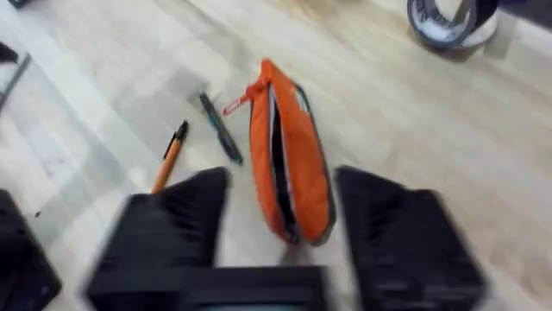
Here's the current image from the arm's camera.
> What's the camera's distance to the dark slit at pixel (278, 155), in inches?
13 in
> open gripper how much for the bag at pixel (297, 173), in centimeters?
9 cm
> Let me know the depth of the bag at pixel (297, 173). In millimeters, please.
332 mm
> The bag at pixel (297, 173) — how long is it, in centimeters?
20 cm
